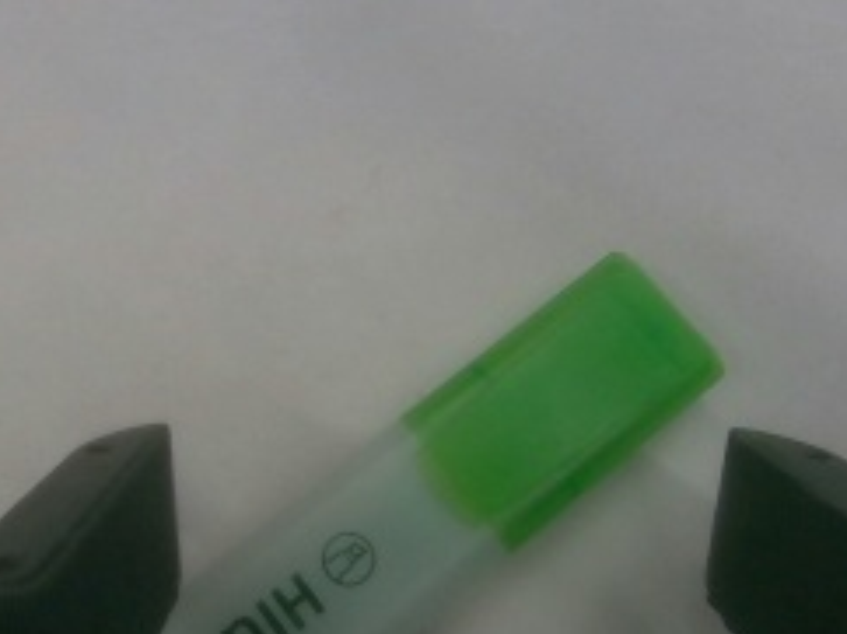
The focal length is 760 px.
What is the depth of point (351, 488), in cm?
10.2
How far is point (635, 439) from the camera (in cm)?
10.3
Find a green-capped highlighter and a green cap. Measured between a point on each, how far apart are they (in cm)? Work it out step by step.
Green-capped highlighter: pixel (288, 618), depth ≈ 10.0 cm
Green cap: pixel (589, 376), depth ≈ 10.3 cm
Offset in the image plane ≈ 5.1 cm
Depth offset = 10.3 - 10.0 = 0.3 cm
Total distance = √(offset in the image plane² + depth offset²) = √(5.1² + 0.3²) = 5.1 cm
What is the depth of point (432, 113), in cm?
12.5
